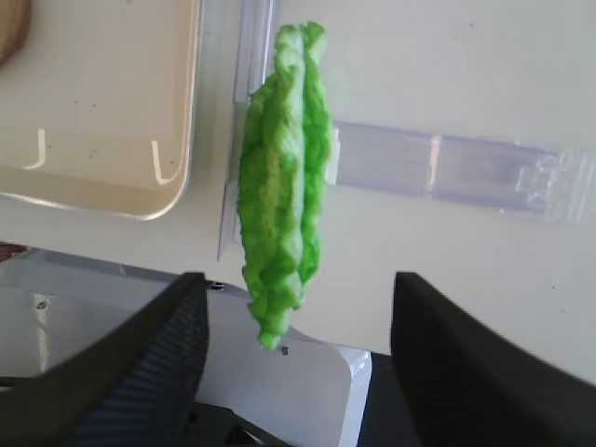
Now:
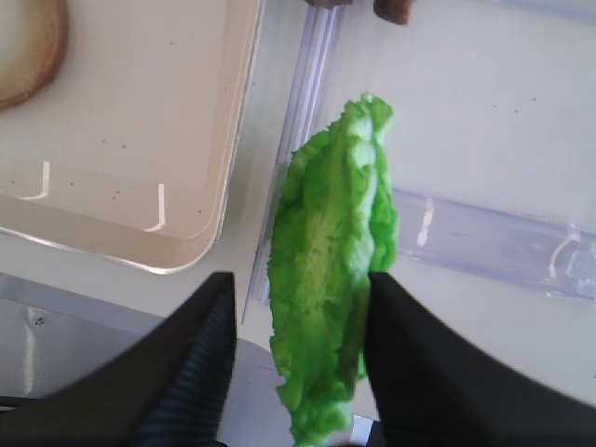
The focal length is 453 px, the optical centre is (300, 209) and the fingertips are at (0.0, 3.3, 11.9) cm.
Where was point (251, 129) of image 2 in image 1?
[210, 76]
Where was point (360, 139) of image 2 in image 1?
[289, 46]
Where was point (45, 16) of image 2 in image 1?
out of view
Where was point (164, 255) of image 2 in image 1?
[145, 204]
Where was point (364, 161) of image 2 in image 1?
[291, 63]
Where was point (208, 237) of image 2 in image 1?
[180, 181]
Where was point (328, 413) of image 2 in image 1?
[279, 290]
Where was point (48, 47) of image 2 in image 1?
[12, 12]
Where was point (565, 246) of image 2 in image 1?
[513, 163]
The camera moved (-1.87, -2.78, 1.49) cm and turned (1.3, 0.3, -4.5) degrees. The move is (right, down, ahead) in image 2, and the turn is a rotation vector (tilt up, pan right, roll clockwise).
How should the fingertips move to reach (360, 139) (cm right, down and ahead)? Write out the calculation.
In image 1: (289, 46)
Lens distortion: small
Corrected for the turn = (289, 46) rotated by (-1.3, -0.3, 4.5) degrees = (299, 57)
Disparity in y = 57 - 139 = -82 px
Pixels from centre = 57 - 209 = -152 px
Depth = (focal length * move down - pixels from centre * move ahead) / disparity = (453 * (-2.78) - (-152) * 1.49) / (-82) = (-1259.34 - (-226.48)) / (-82) = -1032.86 / (-82) = 12.6 cm
Right of the camera = (x - centre x) * depth / focal length = (360 - 300) * 12.6 / 453 = 1.7 cm
Down from the camera = (y - centre y) * depth / focal length = (139 - 209) * 12.6 / 453 = -1.9 cm
Offset = (right, down, depth) - fingertips = (1.7, -1.9, 12.6) - (0.0, 3.3, 11.9) = (1.7, -5.2, 0.7) cm
Between the fingers? no
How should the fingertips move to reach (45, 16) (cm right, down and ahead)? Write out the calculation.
In image 1: out of view, so can't triangulate
Depth: about 21.8 cm
Right of the camera = (x - centre x) * depth / focal length = (45 - 300) * 21.8 / 453 = -12.3 cm
Down from the camera = (y - centre y) * depth / focal length = (16 - 209) * 21.8 / 453 = -9.3 cm
Offset = (right, down, depth) - fingertips = (-12.3, -9.3, 21.8) - (0.0, 3.3, 11.9) = (-12.3, -12.6, 9.9) cm
Between the fingers? no
